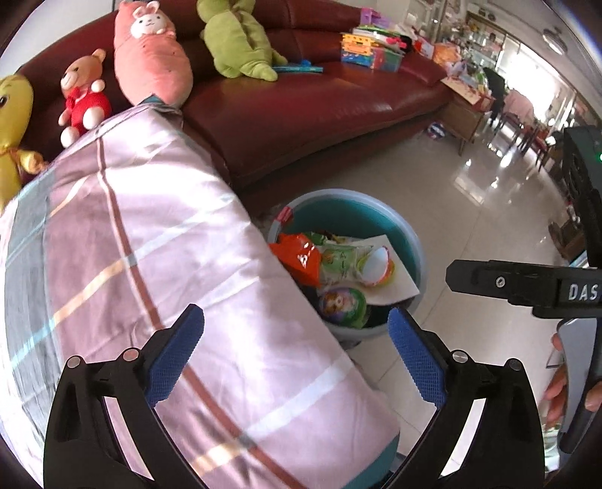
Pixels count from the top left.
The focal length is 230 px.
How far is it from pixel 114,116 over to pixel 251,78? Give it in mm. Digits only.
484
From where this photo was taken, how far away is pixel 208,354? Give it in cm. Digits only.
16.5
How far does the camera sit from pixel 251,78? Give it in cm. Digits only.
62.8
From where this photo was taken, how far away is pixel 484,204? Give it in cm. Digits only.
109.9
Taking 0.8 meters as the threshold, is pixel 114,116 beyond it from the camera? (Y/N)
N.
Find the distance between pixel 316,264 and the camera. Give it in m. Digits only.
0.268
